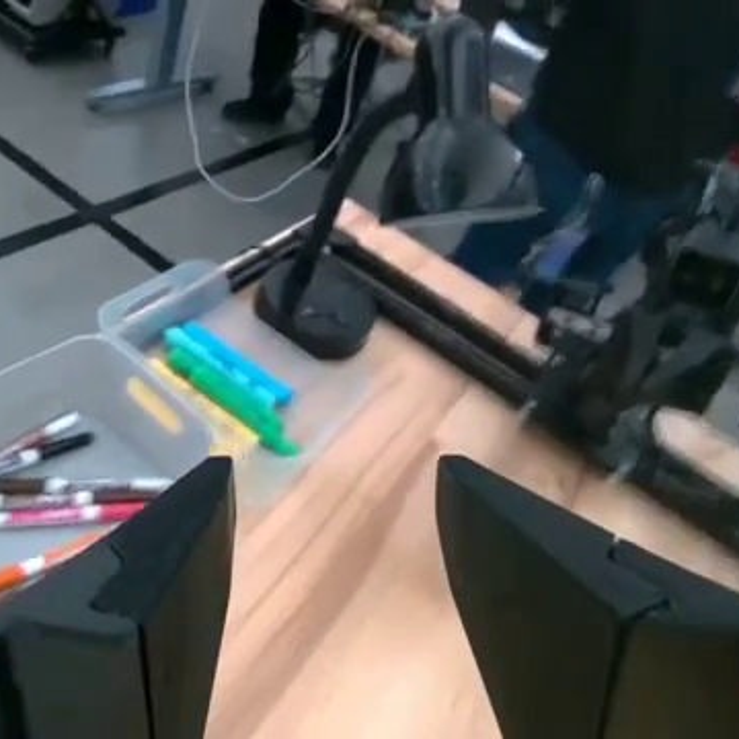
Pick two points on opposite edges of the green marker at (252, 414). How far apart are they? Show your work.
True size ≈ 14.5 cm
Edge pixels: (173, 347), (297, 452)
Apparent size = √((297 - 173)² + (452 - 347)²) = 162 px
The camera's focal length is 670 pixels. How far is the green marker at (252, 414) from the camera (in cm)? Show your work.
Depth = focal length · true size / apparent size = 670 · 14.5 / 162 = 60.0 cm
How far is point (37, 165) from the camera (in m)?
2.27
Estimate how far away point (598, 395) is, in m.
0.66
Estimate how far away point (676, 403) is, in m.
0.45
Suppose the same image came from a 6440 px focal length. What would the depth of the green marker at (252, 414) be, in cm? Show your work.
Depth = focal length · true size / apparent size = 6440 · 14.5 / 162 = 576.4 cm
